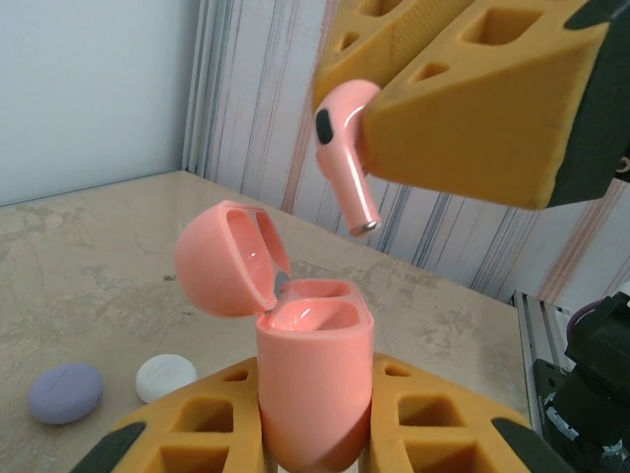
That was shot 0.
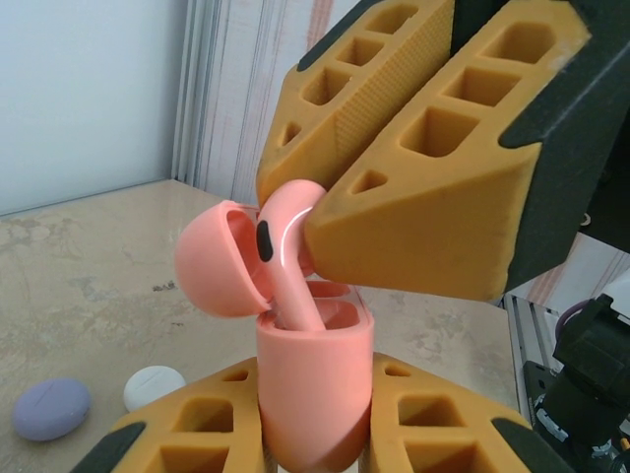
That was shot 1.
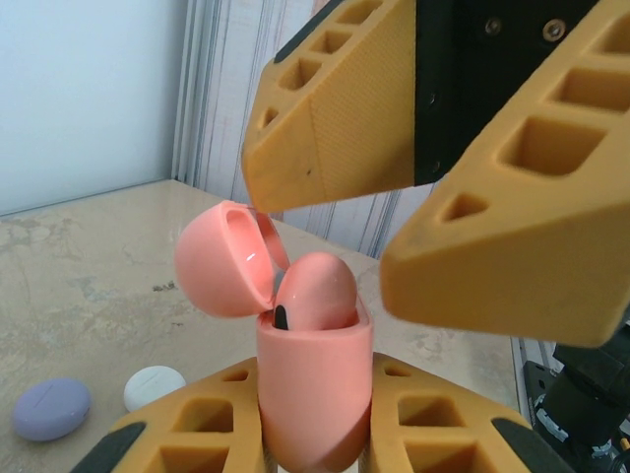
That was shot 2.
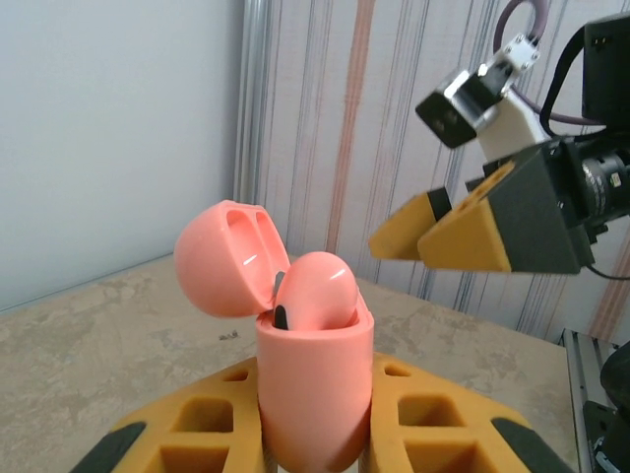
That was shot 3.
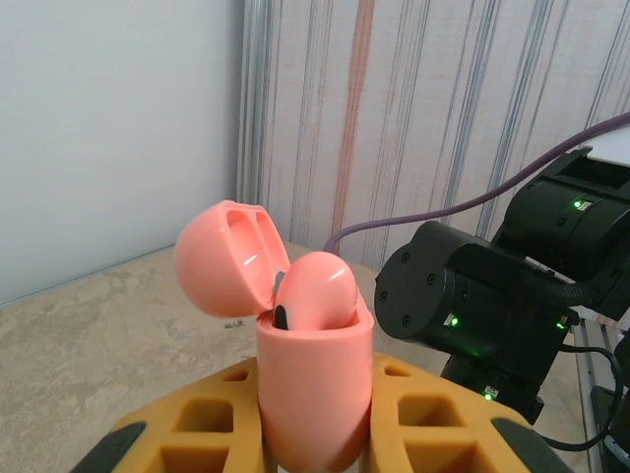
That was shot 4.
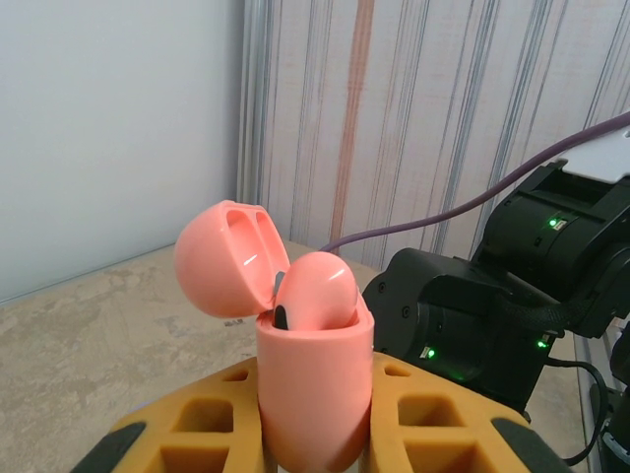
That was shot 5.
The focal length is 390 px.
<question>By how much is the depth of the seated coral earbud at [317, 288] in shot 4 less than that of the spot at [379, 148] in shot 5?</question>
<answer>0.714 m</answer>
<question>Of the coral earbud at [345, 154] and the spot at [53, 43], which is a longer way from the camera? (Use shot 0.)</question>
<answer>the spot at [53, 43]</answer>
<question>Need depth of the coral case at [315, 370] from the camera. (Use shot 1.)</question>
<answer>about 0.060 m</answer>
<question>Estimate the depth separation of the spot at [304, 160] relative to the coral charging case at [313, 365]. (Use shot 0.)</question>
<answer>about 0.731 m</answer>
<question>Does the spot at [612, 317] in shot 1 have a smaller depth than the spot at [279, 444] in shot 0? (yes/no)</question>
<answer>no</answer>
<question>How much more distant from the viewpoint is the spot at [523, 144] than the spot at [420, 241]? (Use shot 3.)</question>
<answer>about 0.045 m</answer>
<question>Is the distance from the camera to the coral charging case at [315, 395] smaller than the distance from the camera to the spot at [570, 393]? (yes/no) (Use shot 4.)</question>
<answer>yes</answer>
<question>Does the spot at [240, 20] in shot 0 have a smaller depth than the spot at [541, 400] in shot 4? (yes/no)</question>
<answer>no</answer>
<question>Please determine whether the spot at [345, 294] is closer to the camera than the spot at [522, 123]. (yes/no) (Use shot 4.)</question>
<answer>yes</answer>
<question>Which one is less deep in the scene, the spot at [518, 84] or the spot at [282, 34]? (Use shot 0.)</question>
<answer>the spot at [518, 84]</answer>
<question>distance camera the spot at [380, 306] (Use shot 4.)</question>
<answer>about 0.234 m</answer>
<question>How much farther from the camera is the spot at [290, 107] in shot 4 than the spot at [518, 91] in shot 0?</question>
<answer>0.796 m</answer>
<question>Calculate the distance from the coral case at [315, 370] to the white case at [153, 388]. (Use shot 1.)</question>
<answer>about 0.309 m</answer>
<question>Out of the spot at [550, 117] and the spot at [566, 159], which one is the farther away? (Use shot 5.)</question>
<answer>the spot at [550, 117]</answer>
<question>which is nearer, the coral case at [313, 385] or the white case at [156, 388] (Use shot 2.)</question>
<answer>the coral case</answer>
